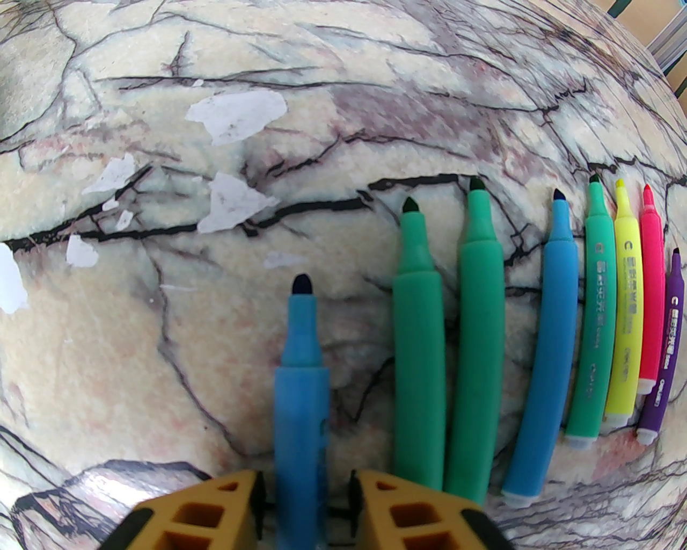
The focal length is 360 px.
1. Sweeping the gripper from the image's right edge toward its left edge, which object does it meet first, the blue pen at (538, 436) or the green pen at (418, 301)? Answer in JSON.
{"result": "the blue pen"}
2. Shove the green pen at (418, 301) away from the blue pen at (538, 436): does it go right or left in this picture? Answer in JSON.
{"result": "left"}
